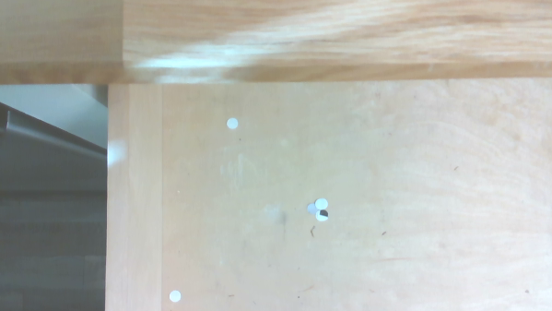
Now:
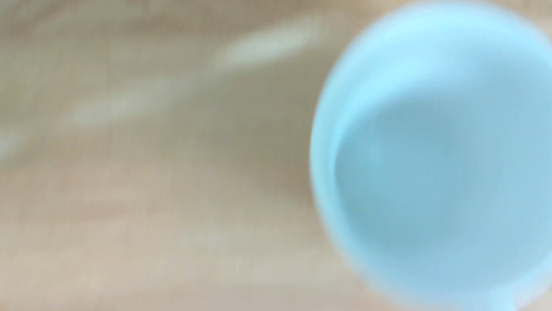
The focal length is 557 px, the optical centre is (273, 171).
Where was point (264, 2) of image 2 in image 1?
out of view
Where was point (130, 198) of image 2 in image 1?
out of view
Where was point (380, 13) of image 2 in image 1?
out of view
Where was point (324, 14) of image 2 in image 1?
out of view
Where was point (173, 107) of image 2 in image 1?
out of view
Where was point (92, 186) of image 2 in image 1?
out of view
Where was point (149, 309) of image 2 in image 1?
out of view
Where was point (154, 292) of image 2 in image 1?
out of view
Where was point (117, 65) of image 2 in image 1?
out of view
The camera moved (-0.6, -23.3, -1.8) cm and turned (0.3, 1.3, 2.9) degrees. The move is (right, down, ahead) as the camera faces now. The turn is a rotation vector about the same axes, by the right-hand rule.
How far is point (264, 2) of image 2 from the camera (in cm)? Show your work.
Match in image 1: out of view, so can't triangulate
Depth by eye ≈ 24.3 cm
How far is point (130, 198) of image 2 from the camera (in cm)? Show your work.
Match in image 1: out of view, so can't triangulate
Depth by eye ≈ 23.7 cm
